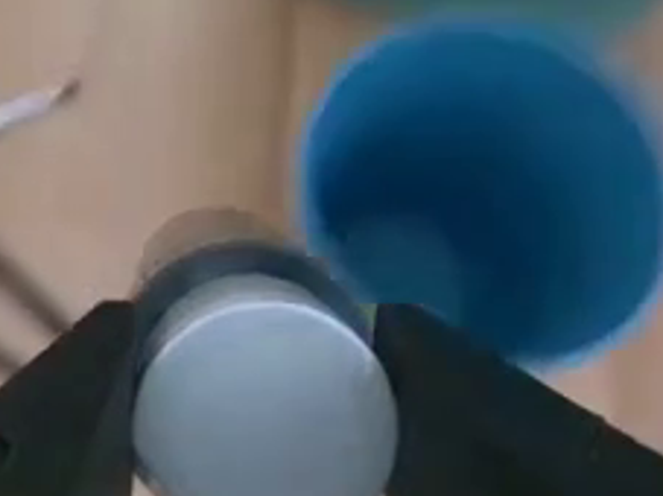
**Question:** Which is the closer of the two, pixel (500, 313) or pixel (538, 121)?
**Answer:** Pixel (538, 121)

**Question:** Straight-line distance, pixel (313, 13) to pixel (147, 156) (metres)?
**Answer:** ~0.085 m

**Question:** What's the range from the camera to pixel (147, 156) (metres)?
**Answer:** ~0.337 m

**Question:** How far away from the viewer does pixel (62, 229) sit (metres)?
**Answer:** ~0.326 m

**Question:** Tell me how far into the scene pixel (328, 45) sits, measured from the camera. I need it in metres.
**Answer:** ~0.356 m

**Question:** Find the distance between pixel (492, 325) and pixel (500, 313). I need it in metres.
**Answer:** ~0.006 m

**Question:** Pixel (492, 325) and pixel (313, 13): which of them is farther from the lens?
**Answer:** Pixel (313, 13)

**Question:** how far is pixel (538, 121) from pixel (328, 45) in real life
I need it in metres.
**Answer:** ~0.125 m

